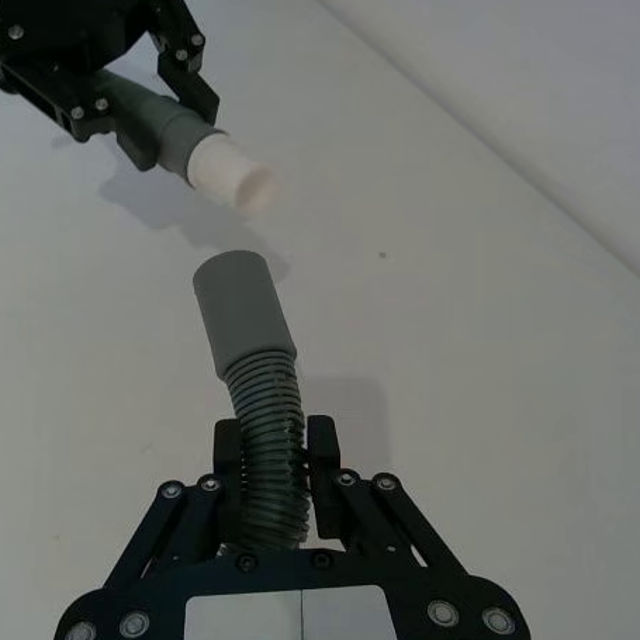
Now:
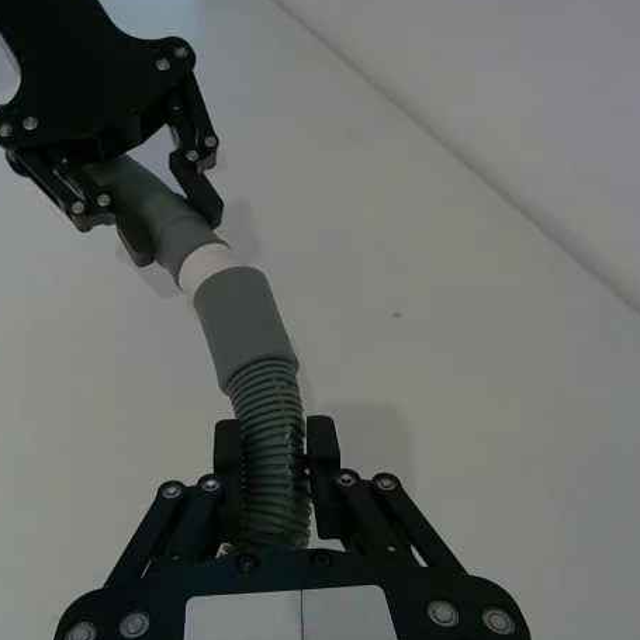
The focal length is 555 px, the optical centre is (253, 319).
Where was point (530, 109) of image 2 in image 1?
[511, 51]
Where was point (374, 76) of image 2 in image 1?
[355, 23]
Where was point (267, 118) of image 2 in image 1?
[248, 64]
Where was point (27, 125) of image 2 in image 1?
[13, 35]
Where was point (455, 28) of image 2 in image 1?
out of view
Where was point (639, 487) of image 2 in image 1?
[611, 413]
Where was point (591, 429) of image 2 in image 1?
[567, 361]
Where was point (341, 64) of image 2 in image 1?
[321, 10]
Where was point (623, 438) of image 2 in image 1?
[597, 368]
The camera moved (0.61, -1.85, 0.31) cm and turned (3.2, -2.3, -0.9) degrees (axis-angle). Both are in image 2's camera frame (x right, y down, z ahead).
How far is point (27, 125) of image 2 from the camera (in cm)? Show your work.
Same point in image 1: (13, 35)
Lens distortion: small
Corrected for the turn = (13, 35) rotated by (-3.2, 2.3, 0.9) degrees = (49, 74)
Parallax in y = 74 − 125 = -51 px
Pixels from centre = 74 − 319 = -245 px
Depth = (focal length × move down − pixels from centre × move ahead) / parallax = (555 × (-1.85) − (-245) × 0.31) / (-51) = (-1026.75 − (-75.95)) / (-51) = -950.8 / (-51) = 18.6 cm
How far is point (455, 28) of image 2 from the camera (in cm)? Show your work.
Same point in image 1: out of view, so can't triangulate
Depth by eye ≈ 45.9 cm
